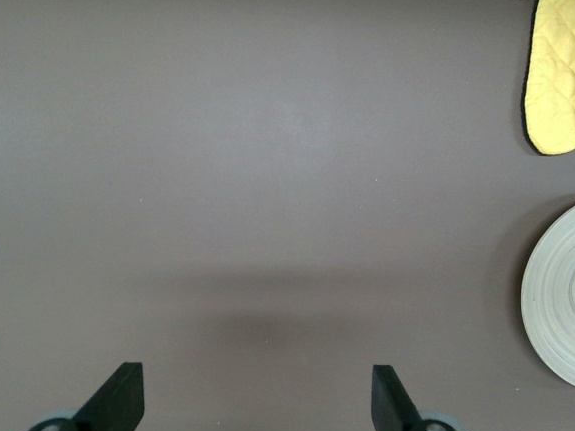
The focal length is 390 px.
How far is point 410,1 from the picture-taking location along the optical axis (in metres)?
0.542

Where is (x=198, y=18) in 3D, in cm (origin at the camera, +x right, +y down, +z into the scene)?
(-12.4, -27.4, 54.2)

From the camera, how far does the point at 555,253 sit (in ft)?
1.767

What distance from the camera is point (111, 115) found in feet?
1.806

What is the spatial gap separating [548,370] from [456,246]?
241 mm

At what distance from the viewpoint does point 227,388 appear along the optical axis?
0.576m

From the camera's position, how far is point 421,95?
0.550m

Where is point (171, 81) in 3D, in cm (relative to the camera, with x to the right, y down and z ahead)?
(-16.4, -18.9, 54.8)

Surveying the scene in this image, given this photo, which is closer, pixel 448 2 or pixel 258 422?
pixel 448 2

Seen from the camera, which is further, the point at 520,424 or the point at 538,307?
the point at 520,424

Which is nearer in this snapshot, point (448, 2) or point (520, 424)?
point (448, 2)

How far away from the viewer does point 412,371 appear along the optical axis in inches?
22.59

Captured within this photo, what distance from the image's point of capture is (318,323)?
56.9cm

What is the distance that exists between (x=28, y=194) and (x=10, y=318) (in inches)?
7.46

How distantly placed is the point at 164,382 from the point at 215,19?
534mm

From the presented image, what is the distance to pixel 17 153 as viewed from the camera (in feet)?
1.816

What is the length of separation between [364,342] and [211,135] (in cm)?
37.6

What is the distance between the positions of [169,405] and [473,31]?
27.63 inches

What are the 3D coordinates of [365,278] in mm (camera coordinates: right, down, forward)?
(114, 92, 565)

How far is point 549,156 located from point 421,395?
1.303 feet

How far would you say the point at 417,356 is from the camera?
57.2 cm
